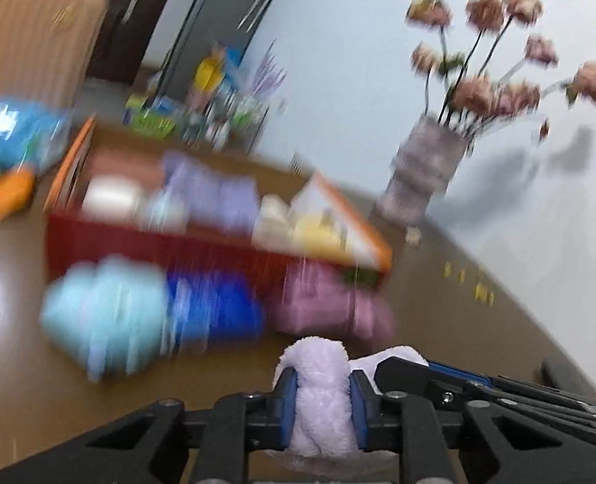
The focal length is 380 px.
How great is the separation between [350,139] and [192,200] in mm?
1089

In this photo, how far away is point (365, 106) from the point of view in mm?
1353

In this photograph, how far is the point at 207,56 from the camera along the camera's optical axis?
2687 mm

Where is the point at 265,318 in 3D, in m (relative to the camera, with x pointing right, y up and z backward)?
(-0.028, -0.066, -0.325)

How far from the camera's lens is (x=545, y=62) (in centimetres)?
50.0

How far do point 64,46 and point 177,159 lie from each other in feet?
0.797

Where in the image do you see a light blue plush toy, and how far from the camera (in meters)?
(108, 312), 0.209 meters

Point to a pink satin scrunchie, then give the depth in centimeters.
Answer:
[327,306], 30.7 centimeters

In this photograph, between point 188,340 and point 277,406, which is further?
point 188,340

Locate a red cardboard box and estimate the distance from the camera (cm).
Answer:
(164, 245), 27.4 cm

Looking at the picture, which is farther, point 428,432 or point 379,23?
point 379,23

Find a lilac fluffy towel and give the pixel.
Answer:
(322, 403)

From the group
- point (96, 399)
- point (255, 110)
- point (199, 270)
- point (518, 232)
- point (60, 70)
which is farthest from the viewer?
point (255, 110)

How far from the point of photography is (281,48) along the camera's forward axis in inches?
84.87

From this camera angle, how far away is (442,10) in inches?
18.37

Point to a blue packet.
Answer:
(6, 128)

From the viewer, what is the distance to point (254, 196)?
48.4cm

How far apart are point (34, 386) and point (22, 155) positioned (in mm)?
295

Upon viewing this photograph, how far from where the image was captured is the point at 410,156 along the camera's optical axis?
0.745 m

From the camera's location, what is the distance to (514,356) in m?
0.479

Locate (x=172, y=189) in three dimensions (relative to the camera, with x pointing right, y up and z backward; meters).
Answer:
(-0.138, 0.060, -0.401)

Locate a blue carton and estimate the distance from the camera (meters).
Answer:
(215, 312), 0.270 meters

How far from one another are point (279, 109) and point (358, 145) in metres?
0.797
